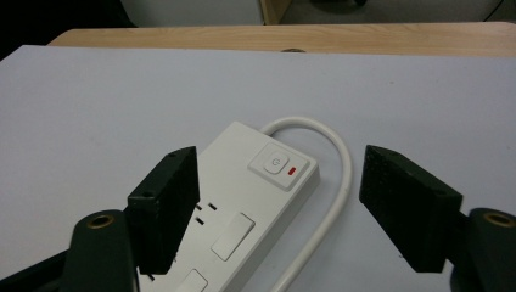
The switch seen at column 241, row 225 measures 1.2cm across.
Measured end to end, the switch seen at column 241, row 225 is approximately 2.8cm.
